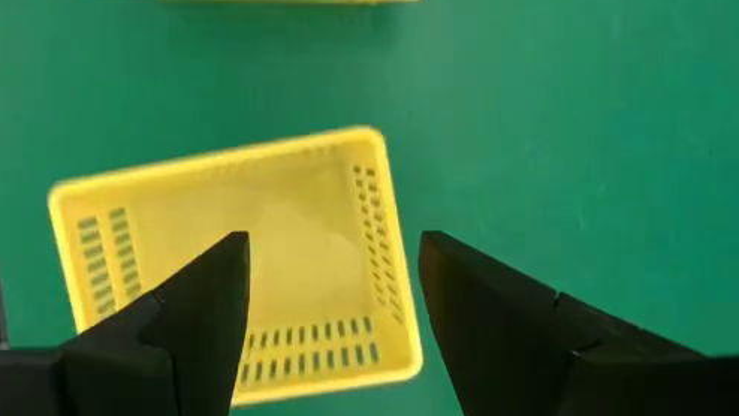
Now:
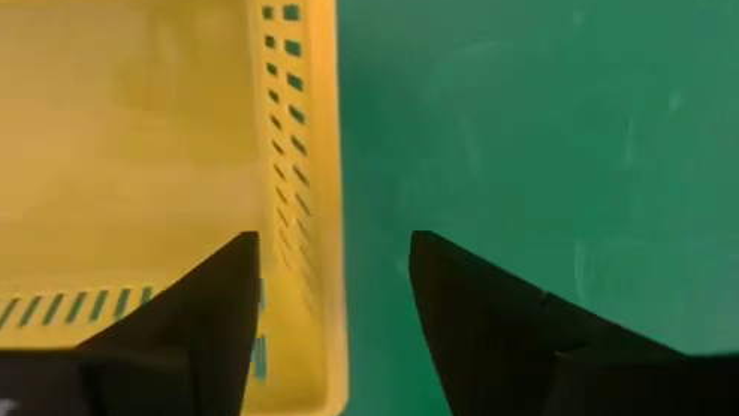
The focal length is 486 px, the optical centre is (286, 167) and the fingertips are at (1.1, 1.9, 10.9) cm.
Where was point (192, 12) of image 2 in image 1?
[315, 172]
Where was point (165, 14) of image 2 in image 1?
[299, 176]
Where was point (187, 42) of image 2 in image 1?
[314, 187]
